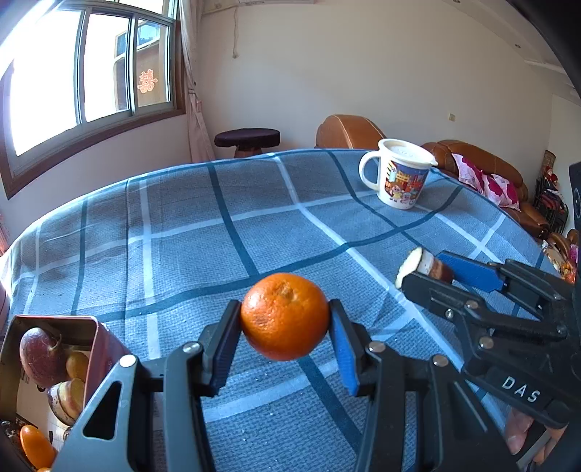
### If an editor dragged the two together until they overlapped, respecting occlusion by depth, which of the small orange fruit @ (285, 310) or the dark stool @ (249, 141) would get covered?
the dark stool

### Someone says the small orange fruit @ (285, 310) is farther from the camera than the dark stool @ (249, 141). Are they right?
no

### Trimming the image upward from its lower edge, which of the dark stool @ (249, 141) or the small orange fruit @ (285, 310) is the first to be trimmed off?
the small orange fruit

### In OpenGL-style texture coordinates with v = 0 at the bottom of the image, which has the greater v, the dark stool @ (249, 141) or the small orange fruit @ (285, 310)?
the dark stool

